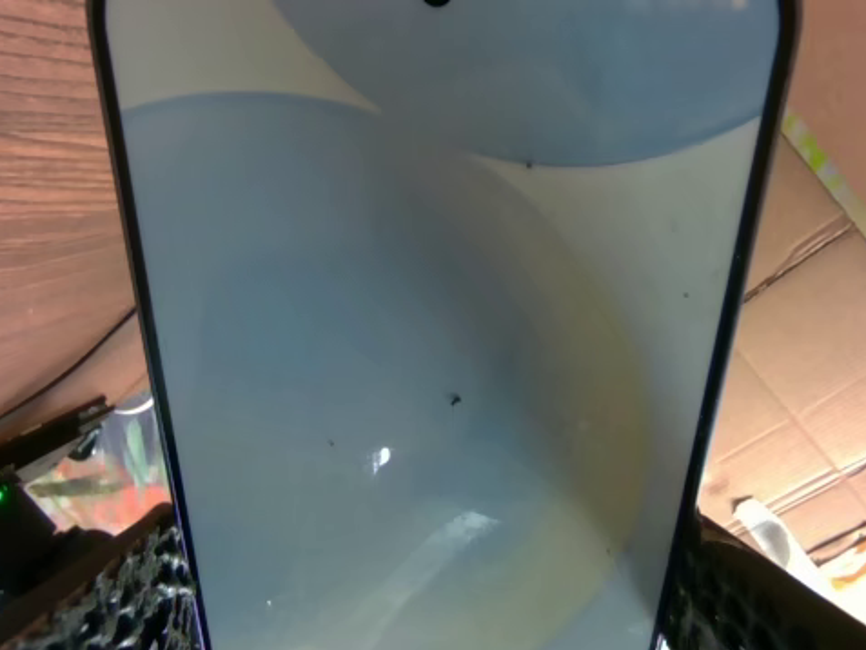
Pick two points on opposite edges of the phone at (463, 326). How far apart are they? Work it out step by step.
True size ≈ 7.2 cm
Edge pixels: (142, 326), (732, 326)
Size in pixels = 732 − 142 = 590 px
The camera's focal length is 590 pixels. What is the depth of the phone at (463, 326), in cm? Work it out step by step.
Depth = focal length × true size ÷ size in pixels = 590 × 7.2 ÷ 590 = 7.2 cm
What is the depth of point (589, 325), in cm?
7.1
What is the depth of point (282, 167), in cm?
6.6
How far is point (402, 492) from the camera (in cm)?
8.0
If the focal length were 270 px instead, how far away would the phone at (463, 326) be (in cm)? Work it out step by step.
Depth = focal length × true size ÷ size in pixels = 270 × 7.2 ÷ 590 = 3.3 cm
